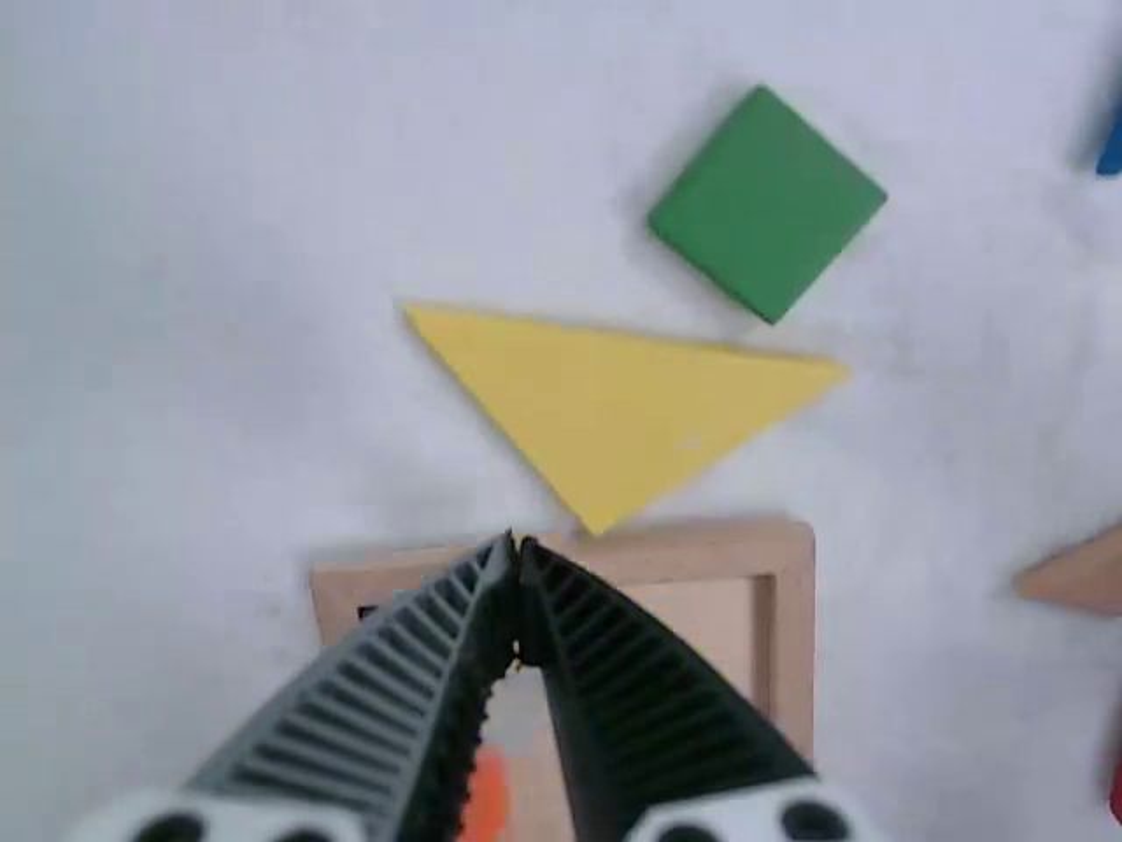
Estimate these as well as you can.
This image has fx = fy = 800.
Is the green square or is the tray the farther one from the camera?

The tray is farther.

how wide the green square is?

About 35 millimetres.

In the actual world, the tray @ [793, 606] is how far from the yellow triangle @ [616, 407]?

Approximately 65 millimetres.

